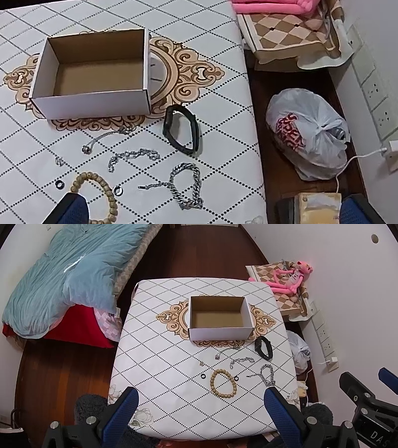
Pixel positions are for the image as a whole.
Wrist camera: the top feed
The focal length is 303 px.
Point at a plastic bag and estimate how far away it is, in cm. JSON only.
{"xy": [308, 134], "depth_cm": 76.6}
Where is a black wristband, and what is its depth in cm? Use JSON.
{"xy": [182, 130], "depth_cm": 45.6}
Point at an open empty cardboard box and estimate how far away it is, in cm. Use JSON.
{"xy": [93, 73], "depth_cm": 48.9}
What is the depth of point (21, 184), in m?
0.383
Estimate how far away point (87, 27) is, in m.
0.547
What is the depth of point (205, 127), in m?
0.460
